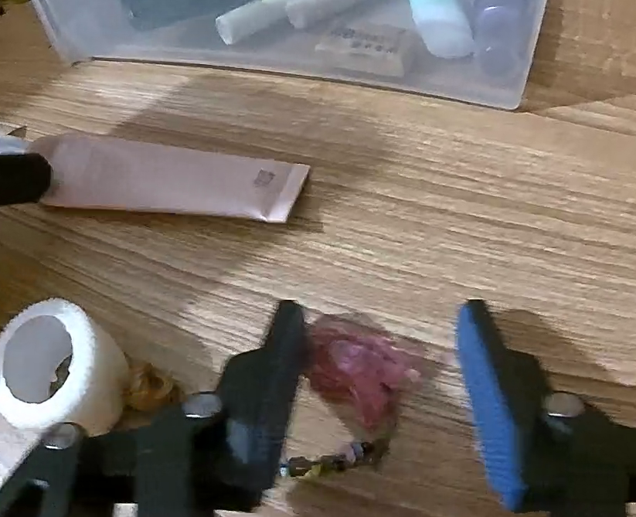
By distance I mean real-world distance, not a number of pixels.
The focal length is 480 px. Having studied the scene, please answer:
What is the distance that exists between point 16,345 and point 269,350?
80mm

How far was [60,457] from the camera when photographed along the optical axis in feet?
0.224

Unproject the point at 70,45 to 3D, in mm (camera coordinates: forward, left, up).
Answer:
(228, 147, 115)

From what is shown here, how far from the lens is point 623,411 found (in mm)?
106

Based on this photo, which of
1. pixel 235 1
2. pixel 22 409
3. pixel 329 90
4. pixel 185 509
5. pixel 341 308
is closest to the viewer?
pixel 185 509

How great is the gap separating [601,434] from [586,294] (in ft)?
0.231

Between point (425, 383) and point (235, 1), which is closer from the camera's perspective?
point (425, 383)

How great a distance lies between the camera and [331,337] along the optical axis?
0.435 feet

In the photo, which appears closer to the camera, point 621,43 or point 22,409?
point 22,409

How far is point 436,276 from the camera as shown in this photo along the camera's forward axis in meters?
0.138

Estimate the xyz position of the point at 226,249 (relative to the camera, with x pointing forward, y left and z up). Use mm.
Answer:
(154, 30, 3)

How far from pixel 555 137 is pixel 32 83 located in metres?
0.283

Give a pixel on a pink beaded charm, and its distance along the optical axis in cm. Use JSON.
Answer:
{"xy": [358, 376], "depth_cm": 12.5}

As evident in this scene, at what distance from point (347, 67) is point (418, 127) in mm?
40

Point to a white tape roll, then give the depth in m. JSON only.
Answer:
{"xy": [42, 372], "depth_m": 0.126}

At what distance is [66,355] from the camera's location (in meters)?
0.131

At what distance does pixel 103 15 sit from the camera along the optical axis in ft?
0.658

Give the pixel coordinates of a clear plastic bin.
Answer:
[518, 68]

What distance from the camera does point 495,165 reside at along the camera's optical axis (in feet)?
0.517

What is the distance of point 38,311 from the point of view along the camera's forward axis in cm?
11.9
